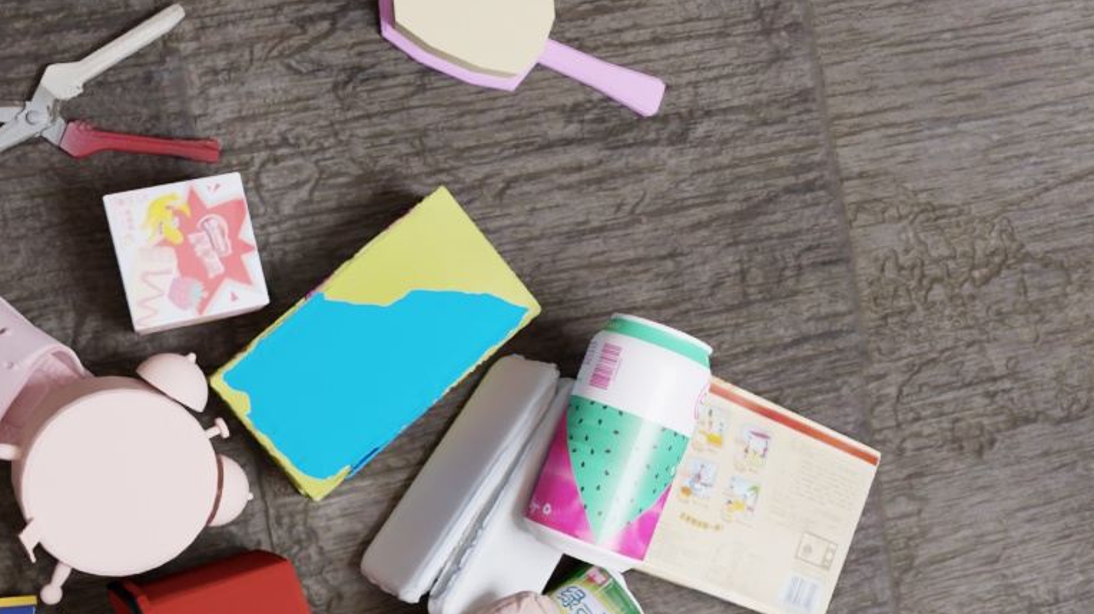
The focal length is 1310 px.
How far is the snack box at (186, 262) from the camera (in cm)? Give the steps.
Edges: (171, 182), (202, 322)
Actual size ≈ 10.0 cm
Size in the image = √((202 − 171)² + (322 − 182)²) = 143 px
Depth = focal length × actual size / size in the image = 1310 × 10.0 / 143 = 91.6 cm
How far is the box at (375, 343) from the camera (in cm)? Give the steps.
Edges: (259, 442), (491, 244)
Actual size ≈ 22.2 cm
Size in the image = √((491 − 259)² + (442 − 244)²) = 305 px
Depth = focal length × actual size / size in the image = 1310 × 22.2 / 305 = 95.4 cm
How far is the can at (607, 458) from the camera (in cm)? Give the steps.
Edges: (664, 324), (576, 557)
Actual size ≈ 17.3 cm
Size in the image = √((664 − 576)² + (557 − 324)²) = 249 px
Depth = focal length × actual size / size in the image = 1310 × 17.3 / 249 = 91.0 cm
